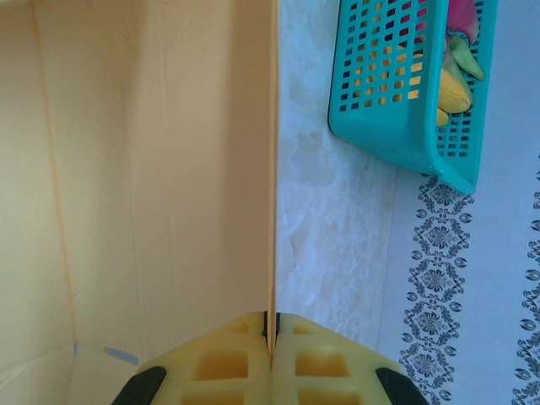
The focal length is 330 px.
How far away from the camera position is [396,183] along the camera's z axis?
49.4 centimetres

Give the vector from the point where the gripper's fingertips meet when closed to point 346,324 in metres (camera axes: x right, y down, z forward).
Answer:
(0.092, 0.108, 0.307)

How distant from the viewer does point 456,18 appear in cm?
33.8

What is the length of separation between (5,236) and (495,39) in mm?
553

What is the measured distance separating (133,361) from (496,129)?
0.478 meters

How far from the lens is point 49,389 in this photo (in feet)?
0.516

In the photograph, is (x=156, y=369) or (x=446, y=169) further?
(x=446, y=169)

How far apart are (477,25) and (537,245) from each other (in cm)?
26.4

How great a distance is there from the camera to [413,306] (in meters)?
0.469

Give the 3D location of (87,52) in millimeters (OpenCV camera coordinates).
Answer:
(-85, -71, 153)

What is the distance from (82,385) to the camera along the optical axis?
16.7cm

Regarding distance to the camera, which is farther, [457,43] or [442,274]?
[442,274]

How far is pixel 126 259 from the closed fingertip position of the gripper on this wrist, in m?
0.103

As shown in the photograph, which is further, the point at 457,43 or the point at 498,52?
the point at 498,52

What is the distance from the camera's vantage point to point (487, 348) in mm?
413

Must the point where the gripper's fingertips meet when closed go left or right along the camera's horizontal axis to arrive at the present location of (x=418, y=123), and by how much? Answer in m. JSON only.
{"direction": "right", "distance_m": 0.108}

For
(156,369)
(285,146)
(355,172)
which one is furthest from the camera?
(355,172)

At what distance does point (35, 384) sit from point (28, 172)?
9.8cm

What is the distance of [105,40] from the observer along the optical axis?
15.5 cm

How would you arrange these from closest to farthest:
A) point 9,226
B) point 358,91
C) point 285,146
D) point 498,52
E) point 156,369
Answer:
point 156,369 → point 9,226 → point 285,146 → point 358,91 → point 498,52

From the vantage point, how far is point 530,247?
1.294 feet

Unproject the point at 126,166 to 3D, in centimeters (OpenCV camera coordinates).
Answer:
(-7.1, -1.9, 16.3)

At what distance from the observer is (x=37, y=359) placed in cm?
15.4

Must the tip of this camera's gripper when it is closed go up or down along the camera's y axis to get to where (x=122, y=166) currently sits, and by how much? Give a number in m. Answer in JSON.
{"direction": "up", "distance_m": 0.055}

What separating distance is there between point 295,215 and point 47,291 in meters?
0.192

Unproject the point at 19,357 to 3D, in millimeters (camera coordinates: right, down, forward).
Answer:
(-112, 68, 147)

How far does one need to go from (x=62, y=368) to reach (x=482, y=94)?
1.676 ft
